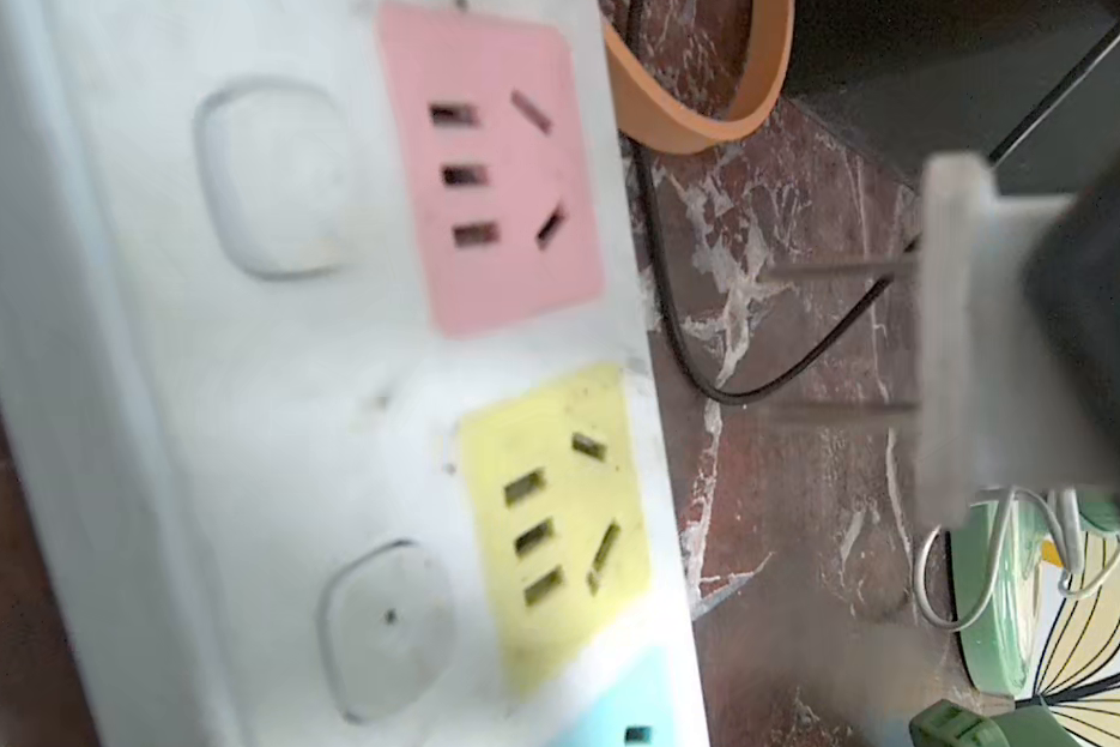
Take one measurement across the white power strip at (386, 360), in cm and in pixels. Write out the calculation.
True size: about 7.8 cm
Edges: (20, 474), (636, 283)
Apparent size = sqrt((636 - 20)^2 + (474 - 283)^2) = 645 px
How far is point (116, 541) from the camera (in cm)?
6.8
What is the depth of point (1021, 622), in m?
0.465
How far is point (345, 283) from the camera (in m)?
0.079
